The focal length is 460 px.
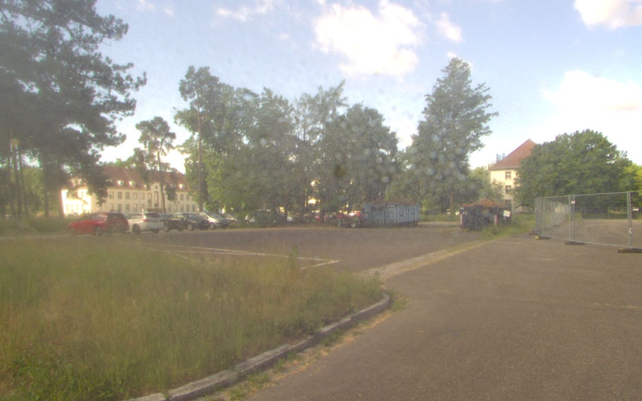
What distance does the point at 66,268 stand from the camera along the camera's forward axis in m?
7.75

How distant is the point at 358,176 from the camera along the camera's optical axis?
3551 cm

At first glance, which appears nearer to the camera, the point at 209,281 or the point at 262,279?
the point at 209,281

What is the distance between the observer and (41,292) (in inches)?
265

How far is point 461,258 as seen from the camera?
14.4 meters

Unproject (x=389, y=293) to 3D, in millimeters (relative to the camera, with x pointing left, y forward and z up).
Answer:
(-1283, 8717, -1681)

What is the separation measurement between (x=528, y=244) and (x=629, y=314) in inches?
555

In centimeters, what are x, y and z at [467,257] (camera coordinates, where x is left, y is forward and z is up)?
(-462, 1474, -174)

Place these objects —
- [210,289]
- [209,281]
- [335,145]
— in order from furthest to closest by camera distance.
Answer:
[335,145] → [209,281] → [210,289]

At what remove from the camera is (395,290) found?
8.62 meters

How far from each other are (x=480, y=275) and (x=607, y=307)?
3.55m

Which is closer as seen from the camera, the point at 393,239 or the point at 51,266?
the point at 51,266

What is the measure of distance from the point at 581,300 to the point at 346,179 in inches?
957

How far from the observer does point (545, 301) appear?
7.77 meters

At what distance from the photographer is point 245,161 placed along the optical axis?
36070 millimetres

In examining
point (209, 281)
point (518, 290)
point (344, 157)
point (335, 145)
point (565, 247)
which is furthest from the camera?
point (344, 157)

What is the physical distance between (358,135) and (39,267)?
89.8 feet

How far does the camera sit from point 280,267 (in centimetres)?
863

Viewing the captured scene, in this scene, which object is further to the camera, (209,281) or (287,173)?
(287,173)

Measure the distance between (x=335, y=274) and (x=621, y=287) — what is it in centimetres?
566

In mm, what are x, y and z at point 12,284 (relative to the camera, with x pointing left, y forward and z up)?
(4604, 6670, -1206)

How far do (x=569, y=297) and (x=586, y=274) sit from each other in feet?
11.3

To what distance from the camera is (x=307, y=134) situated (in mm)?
33383
